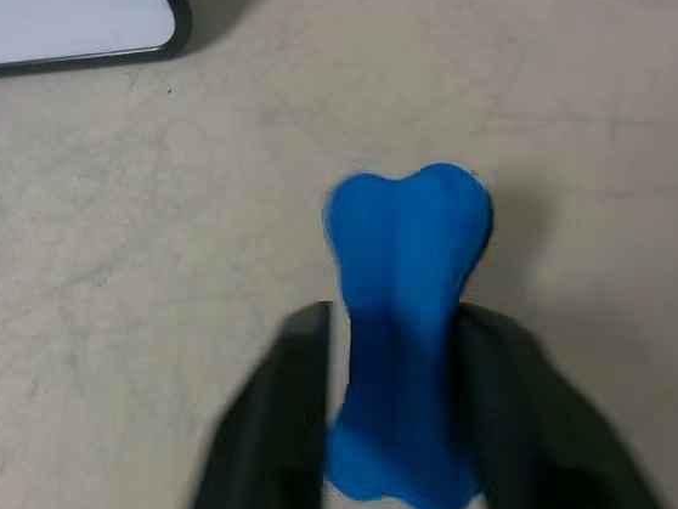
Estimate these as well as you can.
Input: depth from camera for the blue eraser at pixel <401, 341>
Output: 10 centimeters
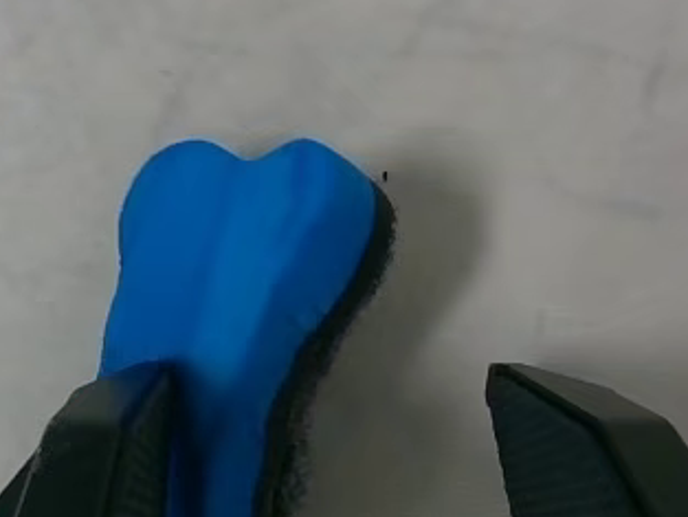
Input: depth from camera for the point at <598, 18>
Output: 13 centimeters
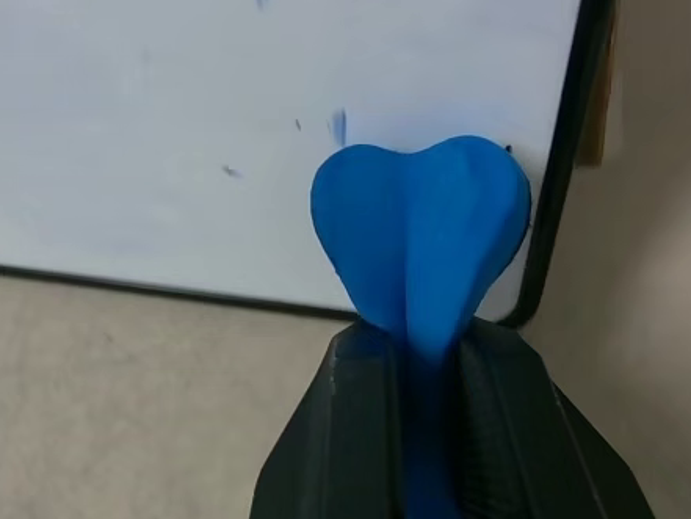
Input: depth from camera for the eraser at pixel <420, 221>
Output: 9 centimeters
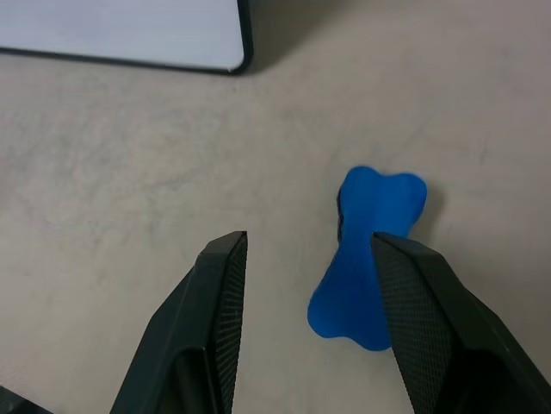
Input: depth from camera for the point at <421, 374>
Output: 7 centimeters
